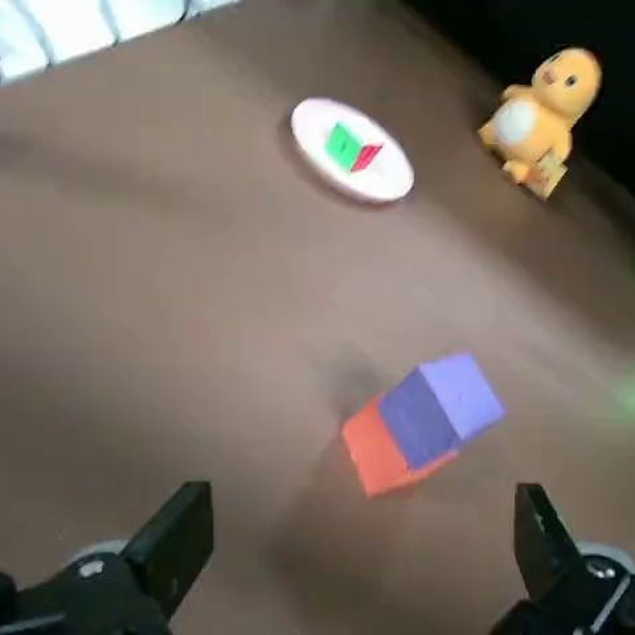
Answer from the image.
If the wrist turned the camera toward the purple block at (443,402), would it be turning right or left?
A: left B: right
B
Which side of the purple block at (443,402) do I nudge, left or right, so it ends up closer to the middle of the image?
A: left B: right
B
